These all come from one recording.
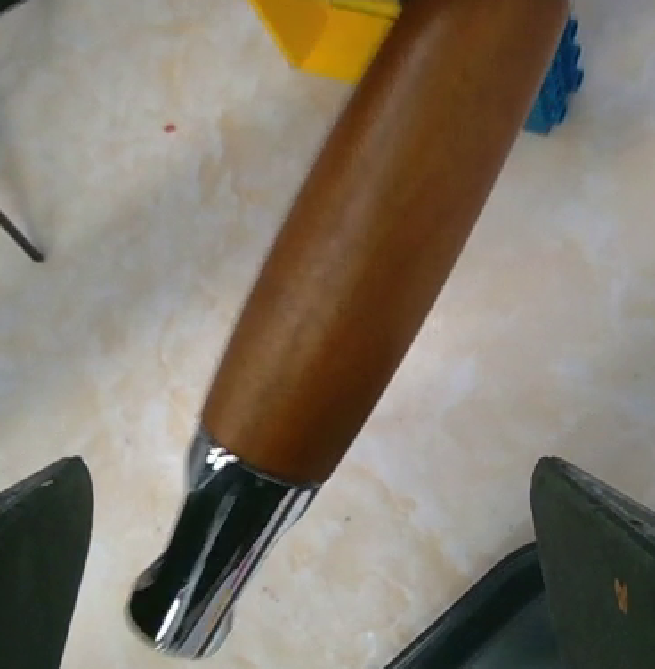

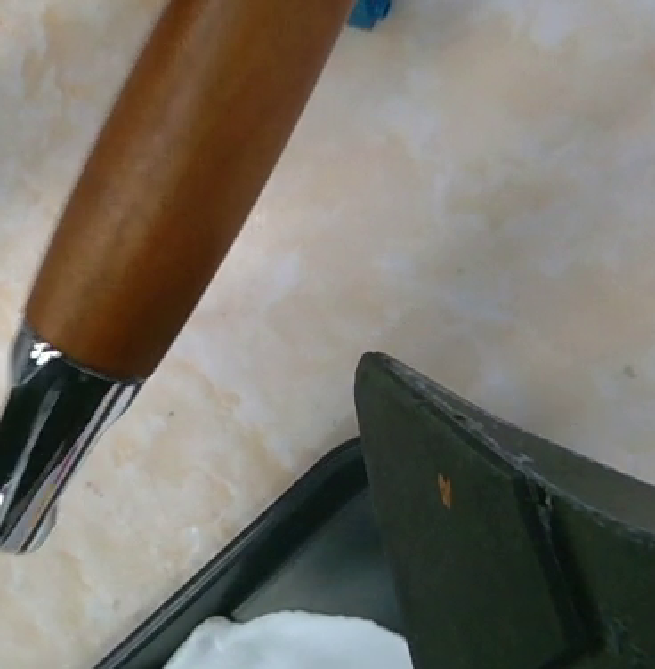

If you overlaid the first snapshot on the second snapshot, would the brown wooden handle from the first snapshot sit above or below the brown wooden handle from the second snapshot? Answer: Below.
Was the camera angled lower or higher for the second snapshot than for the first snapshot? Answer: Lower.
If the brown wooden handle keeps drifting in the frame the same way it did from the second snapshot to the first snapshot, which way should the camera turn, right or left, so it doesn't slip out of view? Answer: Right.
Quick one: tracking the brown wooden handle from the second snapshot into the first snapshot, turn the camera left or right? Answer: Right.
